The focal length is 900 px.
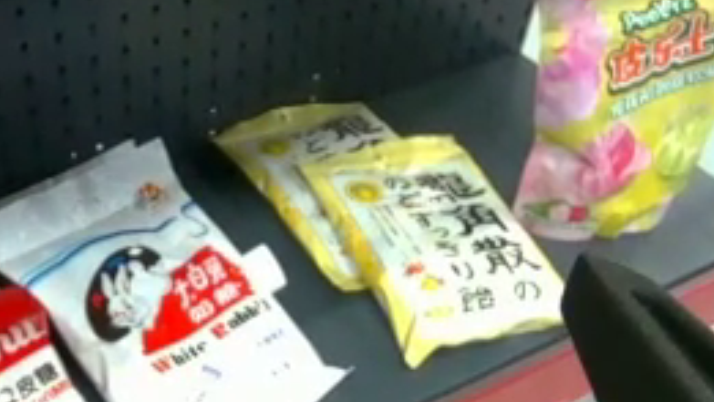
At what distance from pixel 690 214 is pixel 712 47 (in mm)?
131

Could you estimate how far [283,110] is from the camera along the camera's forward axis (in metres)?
0.744

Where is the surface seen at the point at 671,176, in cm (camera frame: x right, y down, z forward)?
(21.1, -1.3, 69.2)

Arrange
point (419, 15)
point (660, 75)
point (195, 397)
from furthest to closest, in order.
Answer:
point (419, 15), point (660, 75), point (195, 397)

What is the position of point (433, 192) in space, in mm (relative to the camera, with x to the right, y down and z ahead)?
(50, -4, 668)

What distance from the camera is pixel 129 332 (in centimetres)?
50.0

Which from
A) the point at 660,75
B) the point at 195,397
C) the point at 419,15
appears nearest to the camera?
the point at 195,397

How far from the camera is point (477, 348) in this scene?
58.7 centimetres

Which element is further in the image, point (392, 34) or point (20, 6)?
point (392, 34)

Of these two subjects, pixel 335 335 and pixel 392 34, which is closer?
pixel 335 335

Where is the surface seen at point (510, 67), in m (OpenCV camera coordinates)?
(0.127, -0.114, 0.863)

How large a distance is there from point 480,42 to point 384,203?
0.262 metres

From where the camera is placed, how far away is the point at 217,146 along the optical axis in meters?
0.707

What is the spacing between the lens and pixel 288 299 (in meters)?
0.597

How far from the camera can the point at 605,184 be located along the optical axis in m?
0.663

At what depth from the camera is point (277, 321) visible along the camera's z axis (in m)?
0.543

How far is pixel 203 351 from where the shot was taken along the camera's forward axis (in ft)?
1.677

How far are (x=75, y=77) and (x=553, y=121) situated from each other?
31.9cm

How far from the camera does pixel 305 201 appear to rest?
0.649 meters

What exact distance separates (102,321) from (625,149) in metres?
0.369

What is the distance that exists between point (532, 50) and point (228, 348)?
18.91 inches

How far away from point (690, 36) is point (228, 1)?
0.301 m
